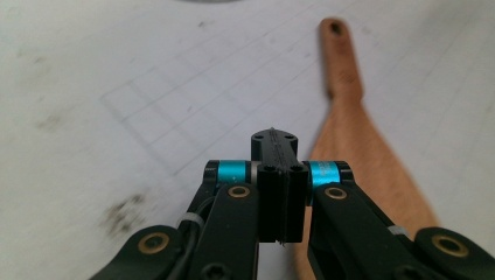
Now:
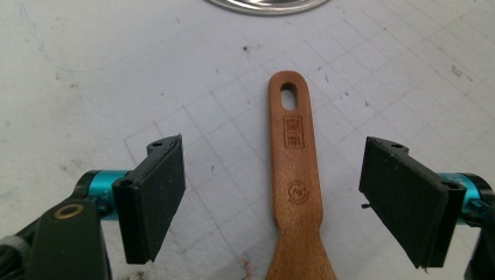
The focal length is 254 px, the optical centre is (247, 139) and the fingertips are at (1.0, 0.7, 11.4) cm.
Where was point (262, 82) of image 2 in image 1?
[220, 46]
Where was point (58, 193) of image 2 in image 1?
[39, 144]
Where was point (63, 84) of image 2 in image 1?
[27, 60]
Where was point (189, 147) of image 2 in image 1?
[166, 96]
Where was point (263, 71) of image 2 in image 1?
[219, 39]
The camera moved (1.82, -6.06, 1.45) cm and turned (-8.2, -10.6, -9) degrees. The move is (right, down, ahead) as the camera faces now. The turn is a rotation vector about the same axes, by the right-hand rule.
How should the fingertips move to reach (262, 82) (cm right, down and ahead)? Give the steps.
In image 1: (220, 46)
Lens distortion: small
With the camera's turn undone = (220, 46) rotated by (8.2, 10.6, 9) degrees = (286, 2)
Disparity in y = 2 - 82 = -80 px
Pixels from centre = 2 - 139 = -137 px
Depth = (focal length * move down - pixels from centre * move ahead) / disparity = (254 * (-6.06) - (-137) * 1.45) / (-80) = (-1539.24 - (-198.65)) / (-80) = -1340.59 / (-80) = 16.8 cm
Right of the camera = (x - centre x) * depth / focal length = (262 - 247) * 16.8 / 254 = 1.0 cm
Down from the camera = (y - centre y) * depth / focal length = (82 - 139) * 16.8 / 254 = -3.8 cm
From the fingertips = (right, down, depth) - fingertips = (1.0, -3.8, 16.8) - (1.0, 0.7, 11.4) = (0.0, -4.5, 5.4) cm
Between the fingers? no
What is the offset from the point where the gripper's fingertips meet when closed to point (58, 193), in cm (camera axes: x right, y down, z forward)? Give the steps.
In image 1: (39, 144)
Lens distortion: small
With the camera's turn undone = (39, 144) rotated by (8.2, 10.6, 9) degrees = (110, 83)
Disparity in y = 83 - 193 = -110 px
Pixels from centre = 83 - 139 = -56 px
Depth = (focal length * move down - pixels from centre * move ahead) / disparity = (254 * (-6.06) - (-56) * 1.45) / (-110) = (-1539.24 - (-81.2)) / (-110) = -1458.04 / (-110) = 13.3 cm
Right of the camera = (x - centre x) * depth / focal length = (58 - 247) * 13.3 / 254 = -9.9 cm
Down from the camera = (y - centre y) * depth / focal length = (193 - 139) * 13.3 / 254 = 2.8 cm
From the fingertips = (right, down, depth) - fingertips = (-9.9, 2.8, 13.3) - (1.0, 0.7, 11.4) = (-10.9, 2.1, 1.9) cm
Between the fingers? no
